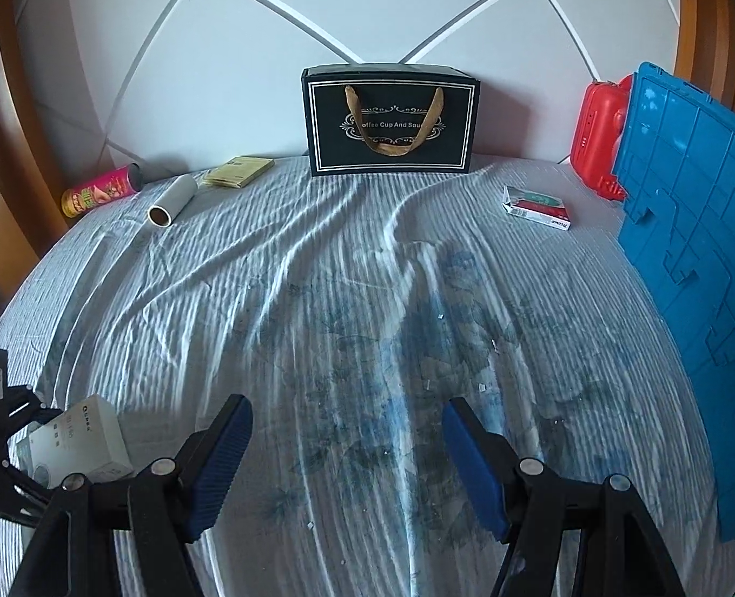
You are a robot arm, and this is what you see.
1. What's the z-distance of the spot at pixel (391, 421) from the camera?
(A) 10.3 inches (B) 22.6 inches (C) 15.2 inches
A
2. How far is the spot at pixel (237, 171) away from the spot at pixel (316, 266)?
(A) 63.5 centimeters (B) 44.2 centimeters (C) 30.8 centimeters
C
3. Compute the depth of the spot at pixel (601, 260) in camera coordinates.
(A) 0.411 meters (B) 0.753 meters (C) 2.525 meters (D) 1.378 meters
A
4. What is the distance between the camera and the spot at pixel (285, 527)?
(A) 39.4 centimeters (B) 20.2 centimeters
B
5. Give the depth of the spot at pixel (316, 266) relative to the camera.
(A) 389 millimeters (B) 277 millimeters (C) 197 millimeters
A
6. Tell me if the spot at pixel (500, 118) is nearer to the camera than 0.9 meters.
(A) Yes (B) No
A
